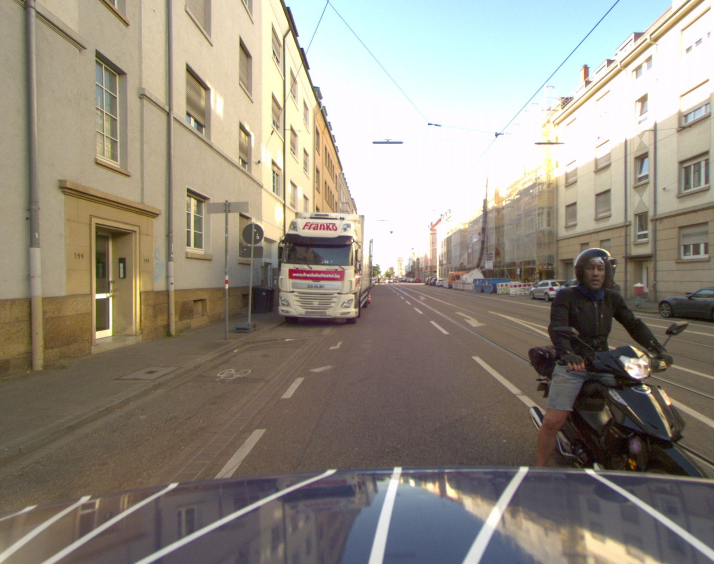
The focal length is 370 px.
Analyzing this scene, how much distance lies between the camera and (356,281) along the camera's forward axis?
40.0 ft

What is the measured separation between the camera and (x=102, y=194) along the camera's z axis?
7.72m

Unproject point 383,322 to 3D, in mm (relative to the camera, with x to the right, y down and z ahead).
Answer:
(1058, 1499, 13681)

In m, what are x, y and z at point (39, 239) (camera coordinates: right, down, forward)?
(-4.82, -0.65, 6.39)

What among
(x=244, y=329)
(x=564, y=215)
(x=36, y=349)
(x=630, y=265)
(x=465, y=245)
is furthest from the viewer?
(x=465, y=245)

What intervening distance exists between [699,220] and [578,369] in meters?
19.7

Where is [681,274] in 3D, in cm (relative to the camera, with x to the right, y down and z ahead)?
(1604, -37, 1665)

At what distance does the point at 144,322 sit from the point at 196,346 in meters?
1.16

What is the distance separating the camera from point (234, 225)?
1385 cm

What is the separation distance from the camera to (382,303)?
78.0ft

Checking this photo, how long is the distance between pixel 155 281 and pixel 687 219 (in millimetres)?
21892

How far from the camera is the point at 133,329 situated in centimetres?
849

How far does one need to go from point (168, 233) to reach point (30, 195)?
11.6 feet

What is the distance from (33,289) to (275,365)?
376 cm

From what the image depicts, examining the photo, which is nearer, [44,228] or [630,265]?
[44,228]

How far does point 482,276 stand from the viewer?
43.3 m

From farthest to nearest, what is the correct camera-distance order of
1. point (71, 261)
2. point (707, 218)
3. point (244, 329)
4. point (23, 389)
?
point (707, 218) > point (244, 329) > point (71, 261) > point (23, 389)

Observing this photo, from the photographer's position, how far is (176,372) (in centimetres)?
675

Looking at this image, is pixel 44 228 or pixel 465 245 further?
pixel 465 245

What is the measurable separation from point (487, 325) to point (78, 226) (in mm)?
10688

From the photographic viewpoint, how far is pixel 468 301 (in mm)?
24350

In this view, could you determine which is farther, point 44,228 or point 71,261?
point 71,261

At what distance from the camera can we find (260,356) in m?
8.18
